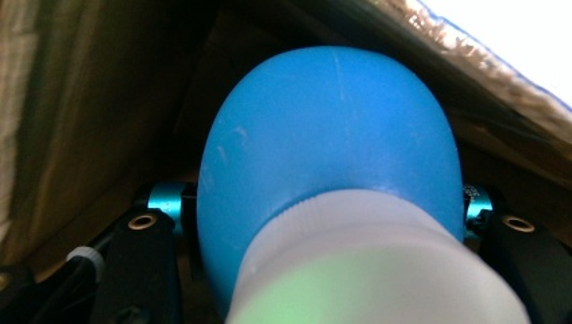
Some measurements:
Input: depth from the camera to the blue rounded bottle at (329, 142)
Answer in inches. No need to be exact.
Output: 3 inches
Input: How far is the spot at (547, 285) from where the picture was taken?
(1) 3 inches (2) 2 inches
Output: 1
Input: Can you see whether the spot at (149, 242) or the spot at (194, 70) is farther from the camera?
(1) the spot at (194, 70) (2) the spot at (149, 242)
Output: 1
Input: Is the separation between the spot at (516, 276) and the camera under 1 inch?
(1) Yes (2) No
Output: 2
